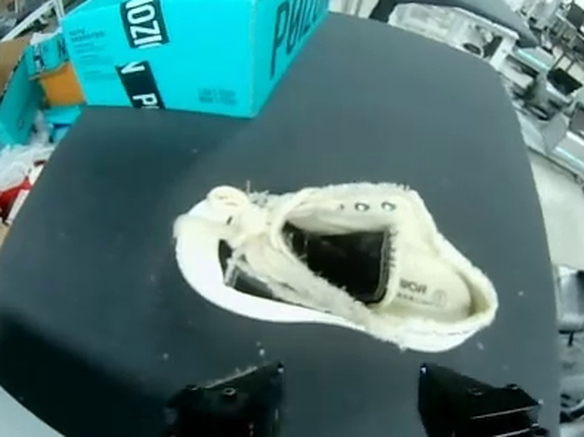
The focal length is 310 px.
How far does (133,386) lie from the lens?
210mm

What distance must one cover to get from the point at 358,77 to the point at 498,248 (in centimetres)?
31.3

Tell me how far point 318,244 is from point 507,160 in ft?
1.136

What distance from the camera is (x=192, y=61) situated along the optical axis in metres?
0.302

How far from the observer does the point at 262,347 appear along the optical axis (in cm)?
23.4

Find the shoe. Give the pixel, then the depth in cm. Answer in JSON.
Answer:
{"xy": [334, 265], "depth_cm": 20.4}

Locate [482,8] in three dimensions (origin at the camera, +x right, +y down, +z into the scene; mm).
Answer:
(677, -885, 863)

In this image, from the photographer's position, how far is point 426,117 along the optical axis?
395 millimetres

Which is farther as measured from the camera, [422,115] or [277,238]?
[422,115]

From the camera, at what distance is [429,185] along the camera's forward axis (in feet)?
1.079

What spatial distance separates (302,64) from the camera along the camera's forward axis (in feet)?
1.436

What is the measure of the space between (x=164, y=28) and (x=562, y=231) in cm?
188.8

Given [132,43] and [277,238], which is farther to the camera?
[132,43]

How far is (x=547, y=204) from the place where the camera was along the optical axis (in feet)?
4.342

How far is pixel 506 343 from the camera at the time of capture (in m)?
0.235

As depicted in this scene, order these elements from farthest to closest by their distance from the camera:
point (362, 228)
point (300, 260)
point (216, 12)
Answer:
point (216, 12)
point (362, 228)
point (300, 260)

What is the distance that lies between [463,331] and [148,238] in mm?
289

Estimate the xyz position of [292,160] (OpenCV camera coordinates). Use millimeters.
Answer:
(-1, -63, 334)
